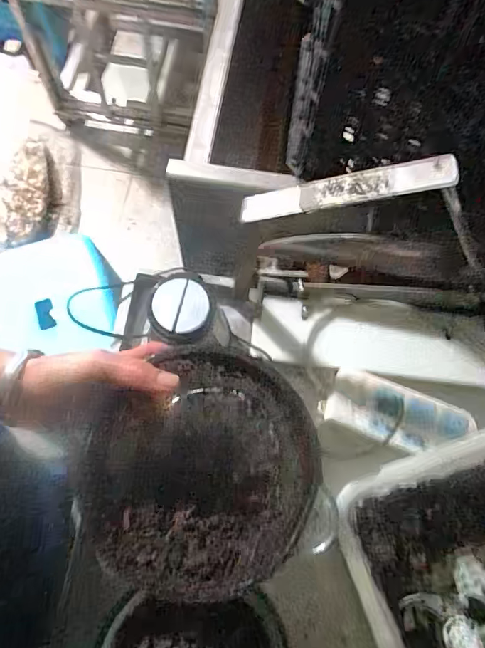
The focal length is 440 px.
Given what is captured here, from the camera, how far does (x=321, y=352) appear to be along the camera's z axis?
23.08 inches

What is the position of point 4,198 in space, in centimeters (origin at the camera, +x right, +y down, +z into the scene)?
(-72.5, -38.3, 134.0)

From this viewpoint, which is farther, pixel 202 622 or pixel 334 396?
pixel 334 396

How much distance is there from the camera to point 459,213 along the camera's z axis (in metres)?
0.564

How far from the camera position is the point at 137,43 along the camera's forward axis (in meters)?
1.931

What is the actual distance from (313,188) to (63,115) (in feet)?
4.861

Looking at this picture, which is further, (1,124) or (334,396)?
(1,124)

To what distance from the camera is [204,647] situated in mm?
418

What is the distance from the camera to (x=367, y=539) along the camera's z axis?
0.446 metres

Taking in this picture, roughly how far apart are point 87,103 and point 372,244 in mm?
1325

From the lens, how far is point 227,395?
0.424 m

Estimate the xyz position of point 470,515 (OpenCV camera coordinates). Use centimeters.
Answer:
(25.9, 21.8, 50.0)

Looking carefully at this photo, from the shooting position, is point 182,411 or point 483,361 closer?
point 182,411

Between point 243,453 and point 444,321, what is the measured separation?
0.375 metres

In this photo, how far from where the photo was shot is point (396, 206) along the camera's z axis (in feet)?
1.922

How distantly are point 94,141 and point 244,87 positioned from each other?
0.814 m

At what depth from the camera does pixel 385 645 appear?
1.305 feet

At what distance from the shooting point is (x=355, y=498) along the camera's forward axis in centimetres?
45.2

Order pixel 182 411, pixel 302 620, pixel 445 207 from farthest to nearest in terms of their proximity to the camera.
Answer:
pixel 445 207 → pixel 302 620 → pixel 182 411

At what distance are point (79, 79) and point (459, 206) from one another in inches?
55.91

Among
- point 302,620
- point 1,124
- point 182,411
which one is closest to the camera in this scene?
point 182,411

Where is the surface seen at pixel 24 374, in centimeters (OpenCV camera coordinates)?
(-15.8, 3.6, 31.8)

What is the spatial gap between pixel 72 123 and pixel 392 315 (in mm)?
1452
